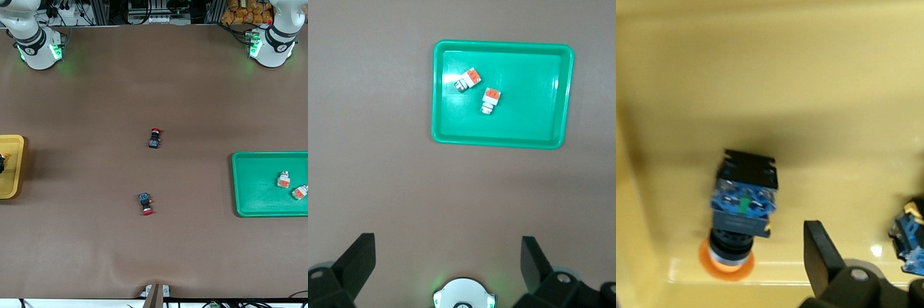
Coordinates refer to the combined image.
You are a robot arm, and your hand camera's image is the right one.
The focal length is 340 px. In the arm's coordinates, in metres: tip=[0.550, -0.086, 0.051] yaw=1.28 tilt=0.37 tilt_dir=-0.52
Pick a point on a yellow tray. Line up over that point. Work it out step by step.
Yellow tray: at (751, 70)
Spot straight below the gripper: (713, 182)
Error right in the image ≈ 0.021 m
Error up in the image ≈ 0.060 m
Image right, in the arm's axes = (cos(yaw), sin(yaw)) = (cos(1.28), sin(1.28)) = (0.287, 0.958)
Image up, in the arm's axes = (-sin(yaw), cos(yaw)) = (-0.958, 0.287)
Move = error right × image right + error up × image up = 0.021 × (0.287, 0.958) + 0.060 × (-0.958, 0.287) = (-0.051, 0.037) m
New position = tip + move = (0.550, -0.086) + (-0.051, 0.037) = (0.499, -0.049) m
Length of the move = √((-0.051)² + 0.037²) = 0.063 m
Lined up before moving (within 0.02 m)? 0.063 ≥ 0.02, so no
